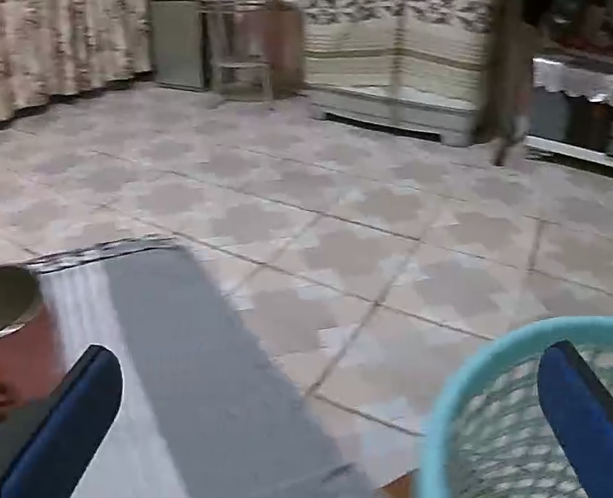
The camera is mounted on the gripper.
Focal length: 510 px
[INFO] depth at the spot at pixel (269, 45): 2.47 m
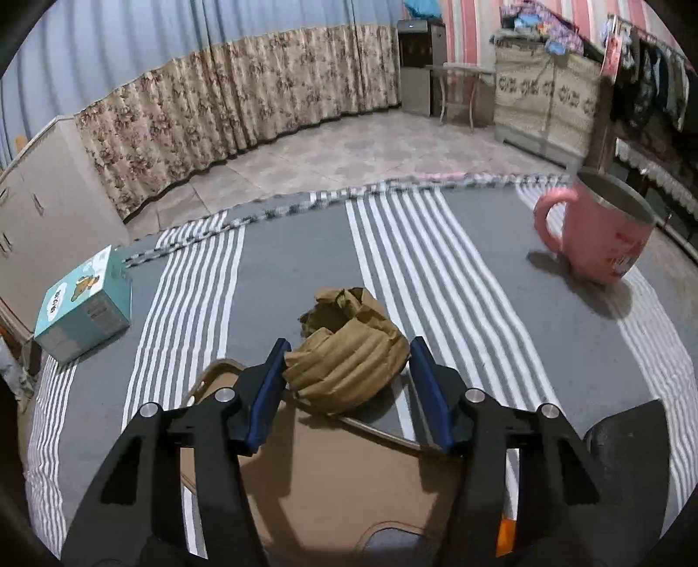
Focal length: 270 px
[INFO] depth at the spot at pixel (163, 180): 1.57 m
